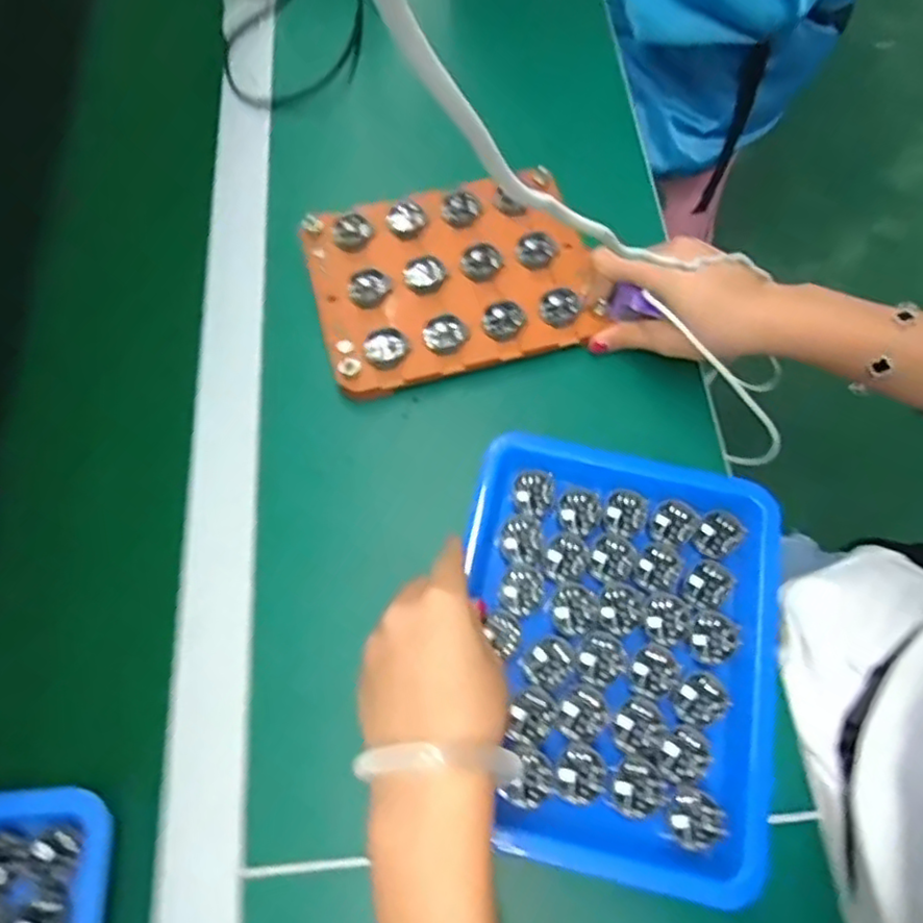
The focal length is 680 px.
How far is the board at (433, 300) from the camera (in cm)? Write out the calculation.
Endpoints: (318, 316), (589, 250)
True span: about 19.2 cm
Span in pixels = sqrt((589 - 318)^2 + (316 - 250)^2) = 279 px
Distance = focal length * true span / span in pixels = 680 * 19.2 / 279 = 46.8 cm
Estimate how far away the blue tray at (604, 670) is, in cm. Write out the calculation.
Endpoints: (622, 455), (622, 885)
True span: about 23.3 cm
Span in pixels = 885 - 455 = 430 px
Distance = focal length * true span / span in pixels = 680 * 23.3 / 430 = 36.8 cm
